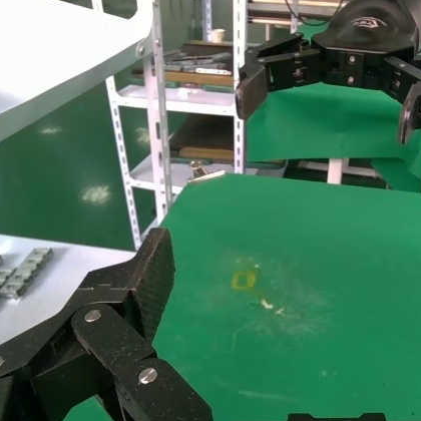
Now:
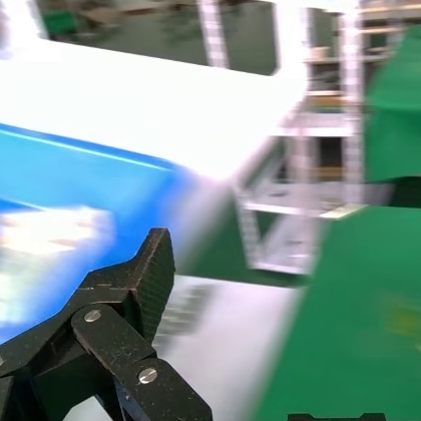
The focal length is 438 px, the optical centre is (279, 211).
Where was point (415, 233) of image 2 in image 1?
[271, 198]
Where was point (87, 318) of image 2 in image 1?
on the gripper
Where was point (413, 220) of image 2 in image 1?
[272, 187]
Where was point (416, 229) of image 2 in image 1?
[273, 195]
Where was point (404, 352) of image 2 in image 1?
[237, 305]
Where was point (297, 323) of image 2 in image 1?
hidden
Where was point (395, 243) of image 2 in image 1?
[250, 206]
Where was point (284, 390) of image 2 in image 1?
hidden
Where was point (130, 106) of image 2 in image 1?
out of view
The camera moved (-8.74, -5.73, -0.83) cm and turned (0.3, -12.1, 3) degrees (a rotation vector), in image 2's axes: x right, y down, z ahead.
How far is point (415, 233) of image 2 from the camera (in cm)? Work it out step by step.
In image 1: (271, 198)
Lens distortion: small
Without the rotation = (271, 198) rotated by (-0.3, 12.1, -3) degrees = (364, 198)
Disparity in x = 364 - 415 = -51 px
Pixels from centre = 364 - 279 = 85 px
Depth = (focal length * move right - pixels from centre * move ahead) / disparity = (438 * (-8.74) - 85 * (-0.83)) / (-51) = (-3828.12 - (-70.55)) / (-51) = -3757.57 / (-51) = 73.7 cm
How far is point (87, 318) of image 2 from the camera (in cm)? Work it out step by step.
In image 1: it moves with the camera, so can't triangulate
Estimated depth ≈ 10.6 cm
